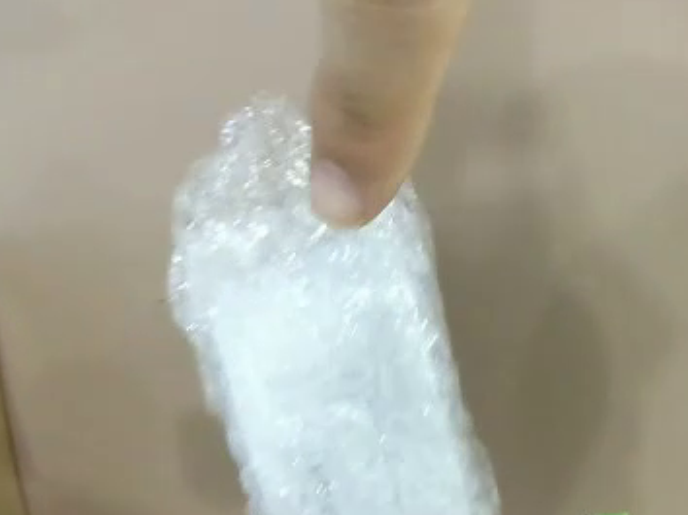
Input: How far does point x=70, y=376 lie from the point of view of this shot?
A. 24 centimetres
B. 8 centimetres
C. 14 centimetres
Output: A
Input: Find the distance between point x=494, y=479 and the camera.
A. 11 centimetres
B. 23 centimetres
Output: B
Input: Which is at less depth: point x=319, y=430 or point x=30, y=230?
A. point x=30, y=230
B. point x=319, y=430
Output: B
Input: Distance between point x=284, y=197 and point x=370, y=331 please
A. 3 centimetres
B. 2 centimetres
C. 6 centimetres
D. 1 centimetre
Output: A
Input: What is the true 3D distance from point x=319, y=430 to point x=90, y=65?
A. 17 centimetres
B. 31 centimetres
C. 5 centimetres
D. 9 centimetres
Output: A
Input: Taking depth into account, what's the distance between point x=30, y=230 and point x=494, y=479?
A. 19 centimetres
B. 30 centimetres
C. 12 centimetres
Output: A
